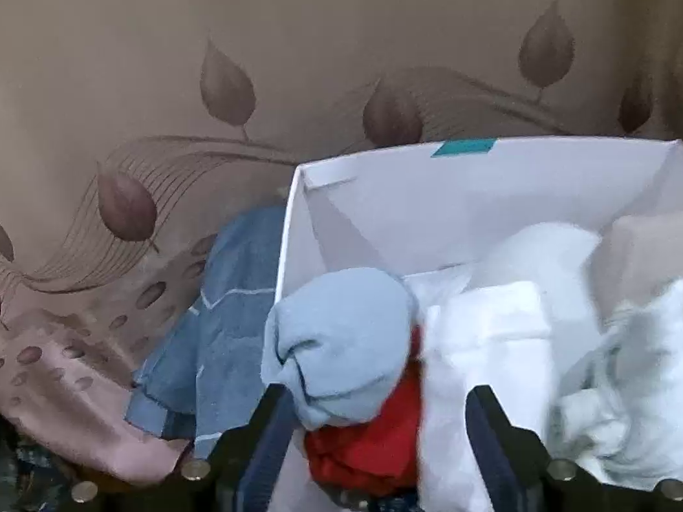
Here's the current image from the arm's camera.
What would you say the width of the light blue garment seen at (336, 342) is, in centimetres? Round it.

5 centimetres

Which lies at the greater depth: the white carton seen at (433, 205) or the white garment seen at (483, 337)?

The white carton

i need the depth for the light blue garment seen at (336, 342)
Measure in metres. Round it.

0.14 metres

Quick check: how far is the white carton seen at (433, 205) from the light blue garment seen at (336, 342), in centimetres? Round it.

16 centimetres

